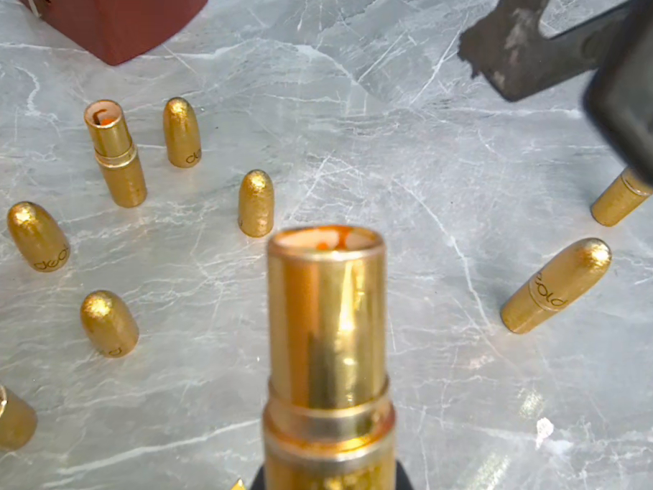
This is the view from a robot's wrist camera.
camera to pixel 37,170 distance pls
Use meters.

0.264

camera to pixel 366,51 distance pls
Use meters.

0.343

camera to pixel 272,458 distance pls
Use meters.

0.068

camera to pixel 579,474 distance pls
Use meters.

0.229

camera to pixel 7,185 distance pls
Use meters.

0.258

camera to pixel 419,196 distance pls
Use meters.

0.290

